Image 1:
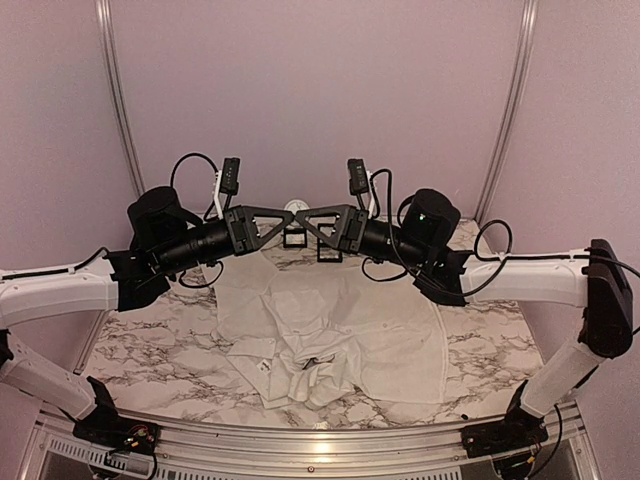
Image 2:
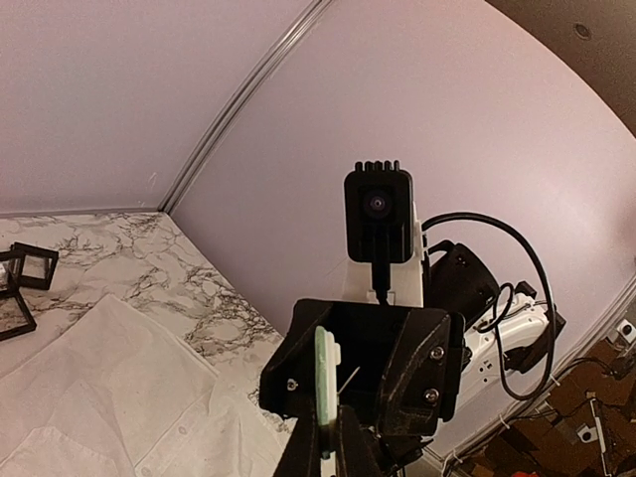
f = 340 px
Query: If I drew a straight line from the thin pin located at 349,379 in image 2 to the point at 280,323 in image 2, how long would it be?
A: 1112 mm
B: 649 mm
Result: B
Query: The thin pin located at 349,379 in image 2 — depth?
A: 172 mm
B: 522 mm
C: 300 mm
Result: A
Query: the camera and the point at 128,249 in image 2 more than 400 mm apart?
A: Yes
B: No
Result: A
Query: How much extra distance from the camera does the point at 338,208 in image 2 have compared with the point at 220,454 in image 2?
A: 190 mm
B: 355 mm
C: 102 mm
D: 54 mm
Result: B
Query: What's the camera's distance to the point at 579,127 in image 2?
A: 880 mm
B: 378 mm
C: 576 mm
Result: C
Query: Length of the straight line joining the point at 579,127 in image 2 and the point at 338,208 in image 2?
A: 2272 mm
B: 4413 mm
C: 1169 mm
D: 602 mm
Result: D
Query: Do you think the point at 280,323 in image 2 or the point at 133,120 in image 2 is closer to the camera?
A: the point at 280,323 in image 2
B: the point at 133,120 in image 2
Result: B
